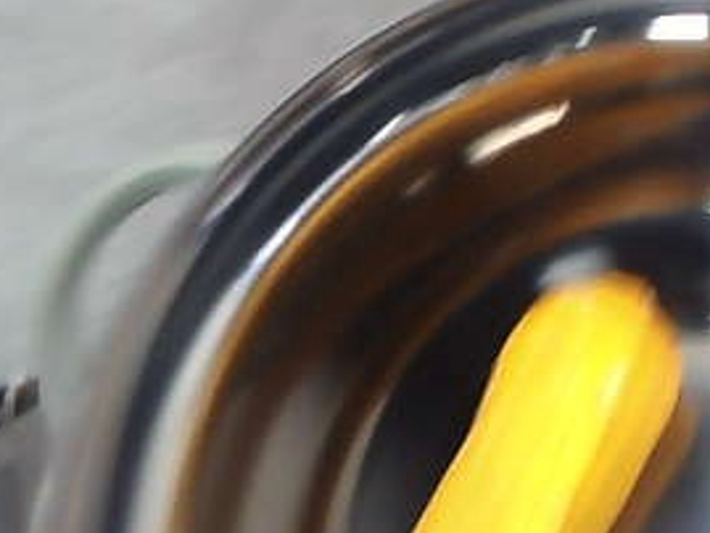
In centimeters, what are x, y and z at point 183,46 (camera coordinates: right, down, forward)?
(-6.6, -8.6, 46.6)

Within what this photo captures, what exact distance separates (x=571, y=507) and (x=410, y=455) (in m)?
0.05

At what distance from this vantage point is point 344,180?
26.5 cm

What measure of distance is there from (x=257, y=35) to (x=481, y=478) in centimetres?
23.9

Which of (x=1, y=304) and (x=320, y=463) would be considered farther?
(x=1, y=304)

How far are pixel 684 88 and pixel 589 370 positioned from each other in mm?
67

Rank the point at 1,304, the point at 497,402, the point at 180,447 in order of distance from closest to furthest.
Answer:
the point at 180,447
the point at 497,402
the point at 1,304

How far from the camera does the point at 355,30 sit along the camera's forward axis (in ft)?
1.45

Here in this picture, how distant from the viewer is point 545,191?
0.957ft

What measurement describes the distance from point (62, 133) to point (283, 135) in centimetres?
22.9

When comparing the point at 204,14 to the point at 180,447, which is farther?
the point at 204,14

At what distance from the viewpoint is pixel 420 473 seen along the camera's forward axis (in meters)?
0.31

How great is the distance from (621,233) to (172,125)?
8.17 inches

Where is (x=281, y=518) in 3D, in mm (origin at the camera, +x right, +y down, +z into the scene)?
(-16, 56, 274)

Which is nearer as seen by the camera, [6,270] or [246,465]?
[246,465]

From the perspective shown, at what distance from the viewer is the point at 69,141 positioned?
46.5cm

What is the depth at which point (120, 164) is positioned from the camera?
45.3cm

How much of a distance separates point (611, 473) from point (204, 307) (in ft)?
0.32

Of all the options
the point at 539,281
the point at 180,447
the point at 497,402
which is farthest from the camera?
the point at 539,281

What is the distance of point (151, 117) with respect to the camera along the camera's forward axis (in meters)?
0.46

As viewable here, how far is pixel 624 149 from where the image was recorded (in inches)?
11.05

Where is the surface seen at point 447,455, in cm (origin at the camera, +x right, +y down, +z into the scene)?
(2.4, 4.9, 31.0)

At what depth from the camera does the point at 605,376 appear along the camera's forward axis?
26.7 cm
